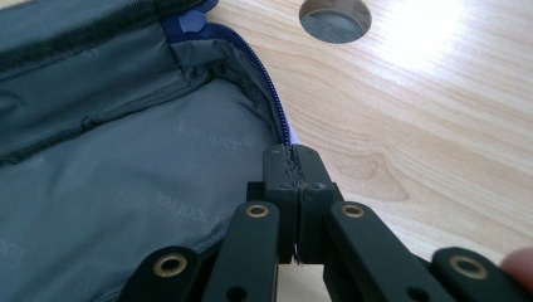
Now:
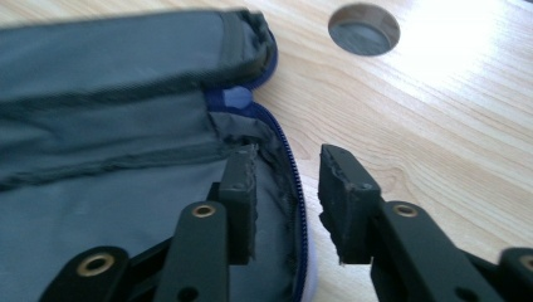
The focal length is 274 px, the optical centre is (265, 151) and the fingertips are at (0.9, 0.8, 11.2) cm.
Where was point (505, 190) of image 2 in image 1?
[485, 166]
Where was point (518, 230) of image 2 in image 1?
[500, 205]
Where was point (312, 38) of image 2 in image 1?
[283, 29]
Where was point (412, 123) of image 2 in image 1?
[390, 107]
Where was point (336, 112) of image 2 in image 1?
[312, 102]
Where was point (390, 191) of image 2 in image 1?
[372, 177]
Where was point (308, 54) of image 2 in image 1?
[280, 46]
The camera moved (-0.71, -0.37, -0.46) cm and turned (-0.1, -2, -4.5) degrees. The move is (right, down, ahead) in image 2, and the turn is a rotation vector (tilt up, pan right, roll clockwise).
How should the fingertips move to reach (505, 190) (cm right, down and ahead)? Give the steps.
In image 1: (485, 166)
Lens distortion: small
With the camera's turn undone = (485, 166) rotated by (0.1, 2, 4.5) degrees = (499, 184)
Disparity in x = 499 - 505 = -6 px, too small to triangulate
Depth by eye ≈ 14.8 cm
Right of the camera ≈ 13.2 cm
Down from the camera ≈ 2.1 cm
Offset = (right, down, depth) - fingertips = (13.2, 2.1, 14.8) - (0.9, 0.8, 11.2) = (12.3, 1.3, 3.6) cm
Between the fingers? no
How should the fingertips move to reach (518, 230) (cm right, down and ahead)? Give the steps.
In image 1: (500, 205)
Lens distortion: small
With the camera's turn undone = (500, 205) rotated by (0.1, 2, 4.5) degrees = (512, 225)
Disparity in x = 512 - 518 = -6 px, too small to triangulate
Depth by eye ≈ 14.0 cm
Right of the camera ≈ 13.1 cm
Down from the camera ≈ 4.1 cm
Offset = (right, down, depth) - fingertips = (13.1, 4.1, 14.0) - (0.9, 0.8, 11.2) = (12.2, 3.3, 2.8) cm
Between the fingers? no
